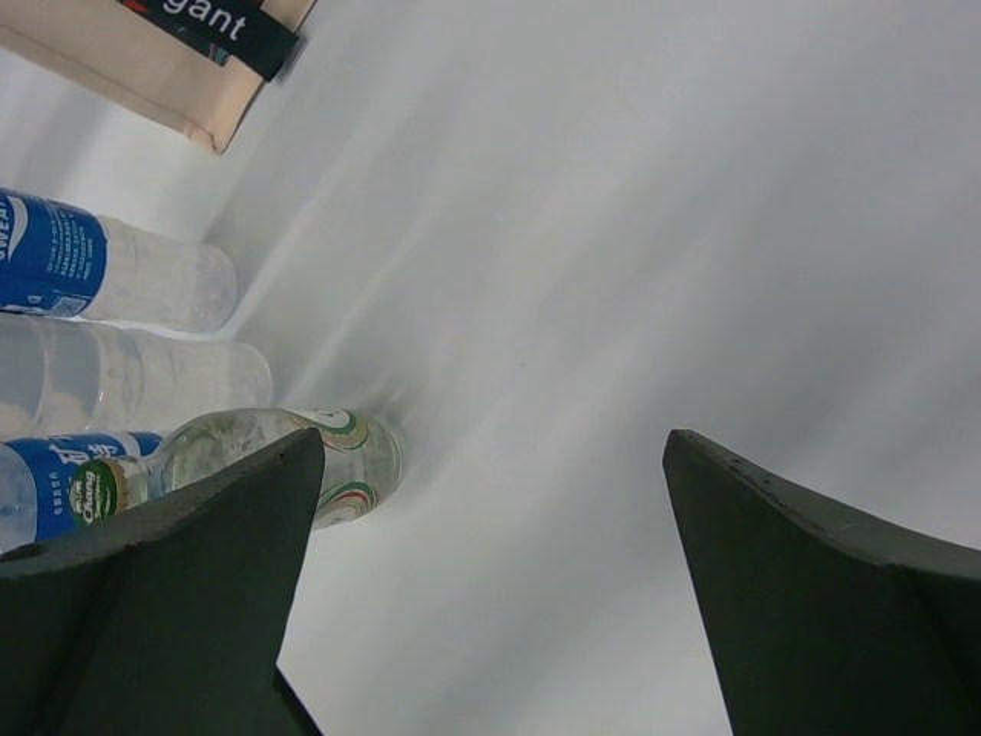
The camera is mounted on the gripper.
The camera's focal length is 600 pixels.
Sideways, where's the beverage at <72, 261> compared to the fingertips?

Left by 231 millimeters

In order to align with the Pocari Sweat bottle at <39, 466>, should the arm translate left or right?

Left

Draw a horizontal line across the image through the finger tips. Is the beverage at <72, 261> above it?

Yes

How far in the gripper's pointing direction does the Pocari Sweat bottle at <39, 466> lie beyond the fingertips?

Around 44 millimeters

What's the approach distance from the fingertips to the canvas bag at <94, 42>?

Around 305 millimeters

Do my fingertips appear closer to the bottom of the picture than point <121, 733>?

No

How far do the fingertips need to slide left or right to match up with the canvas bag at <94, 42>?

Left by 246 millimeters

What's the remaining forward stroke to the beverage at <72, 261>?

Around 171 millimeters

